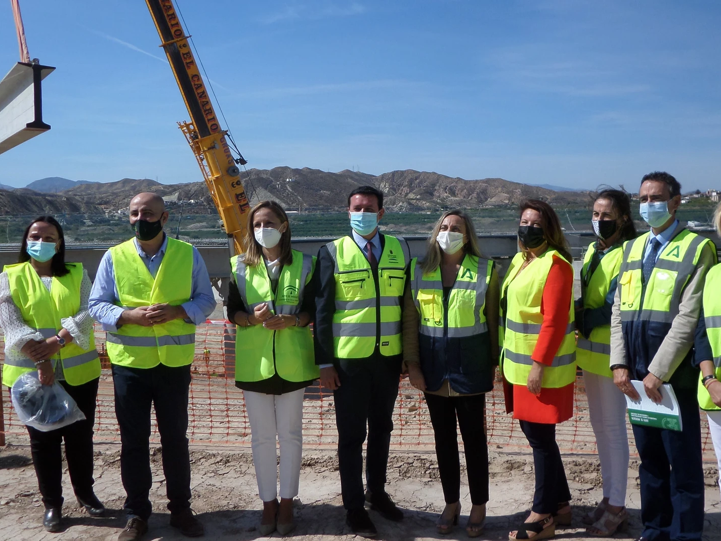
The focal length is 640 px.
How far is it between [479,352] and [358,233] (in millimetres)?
1054

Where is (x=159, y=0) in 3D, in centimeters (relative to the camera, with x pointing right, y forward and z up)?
(-444, 1415, 596)

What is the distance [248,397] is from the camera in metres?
4.01

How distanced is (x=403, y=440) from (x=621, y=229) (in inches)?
137

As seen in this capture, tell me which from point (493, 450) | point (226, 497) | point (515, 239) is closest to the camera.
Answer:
point (226, 497)

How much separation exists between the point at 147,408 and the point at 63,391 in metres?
0.60

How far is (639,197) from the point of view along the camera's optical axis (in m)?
3.77

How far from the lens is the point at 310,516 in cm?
431

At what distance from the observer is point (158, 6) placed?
46.5 feet

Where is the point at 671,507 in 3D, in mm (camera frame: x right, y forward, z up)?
(1764, 3626, -1348)

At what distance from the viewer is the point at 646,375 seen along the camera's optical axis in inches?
139

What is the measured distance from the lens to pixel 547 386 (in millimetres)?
3698

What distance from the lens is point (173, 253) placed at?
4027 millimetres

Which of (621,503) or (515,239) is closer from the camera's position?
(621,503)

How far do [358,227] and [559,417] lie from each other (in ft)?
5.43

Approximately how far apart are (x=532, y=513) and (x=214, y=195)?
12.2 metres

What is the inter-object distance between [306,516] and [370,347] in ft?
4.42

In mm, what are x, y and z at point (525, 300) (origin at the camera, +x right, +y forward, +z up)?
(960, 3708, -176)

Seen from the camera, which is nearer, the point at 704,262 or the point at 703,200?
the point at 704,262

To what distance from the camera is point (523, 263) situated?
3.90 metres

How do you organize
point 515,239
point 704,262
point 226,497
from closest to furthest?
1. point 704,262
2. point 226,497
3. point 515,239

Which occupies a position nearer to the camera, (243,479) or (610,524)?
(610,524)

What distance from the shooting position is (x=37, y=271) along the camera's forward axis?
428 centimetres
